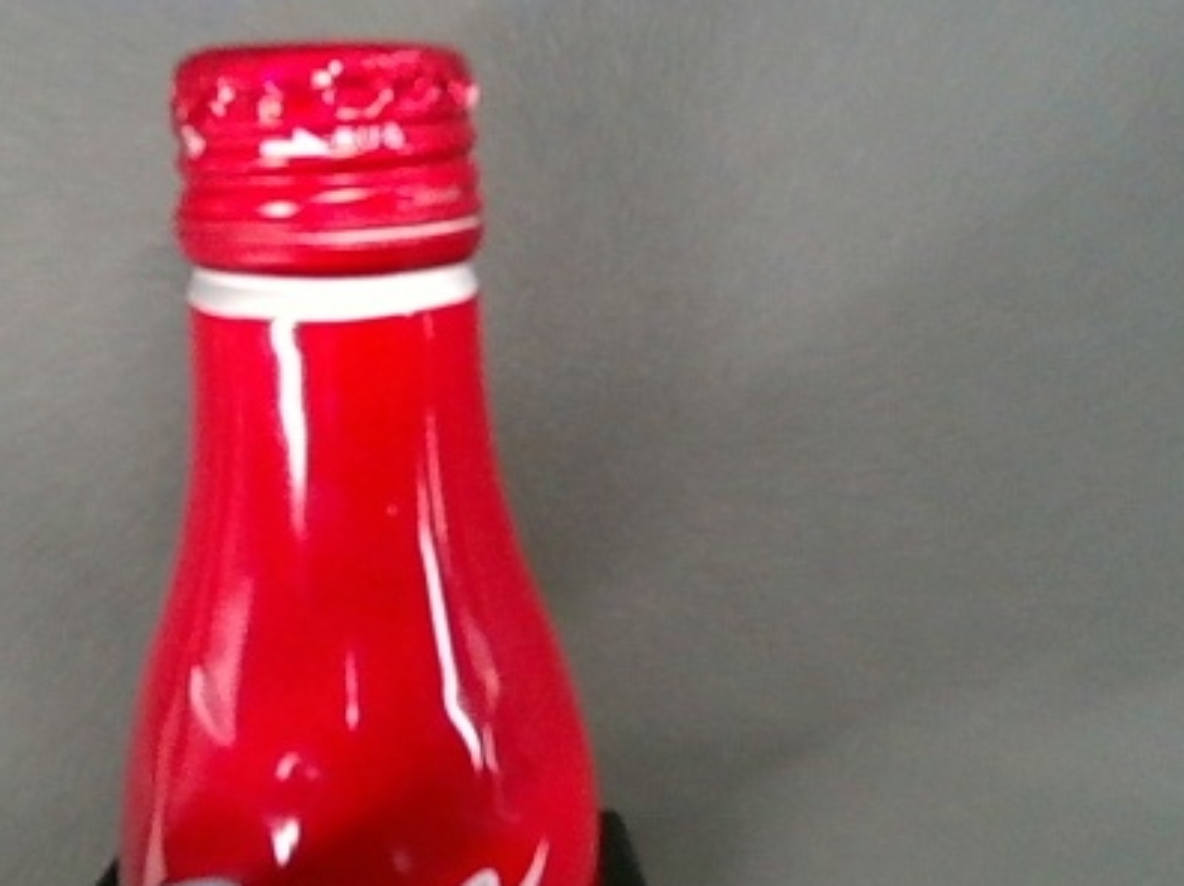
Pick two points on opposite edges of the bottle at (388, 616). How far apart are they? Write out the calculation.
Actual size ≈ 3.7 cm
Edge pixels: (162, 616), (544, 616)
Apparent size = 544 − 162 = 382 px
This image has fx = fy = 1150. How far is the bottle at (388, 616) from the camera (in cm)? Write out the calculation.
Depth = focal length × actual size / apparent size = 1150 × 3.7 / 382 = 11.1 cm
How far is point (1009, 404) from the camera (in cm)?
15.8
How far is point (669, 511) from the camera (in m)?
0.159
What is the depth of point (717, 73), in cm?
14.4
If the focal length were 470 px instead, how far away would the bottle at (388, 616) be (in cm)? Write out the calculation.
Depth = focal length × actual size / apparent size = 470 × 3.7 / 382 = 4.6 cm
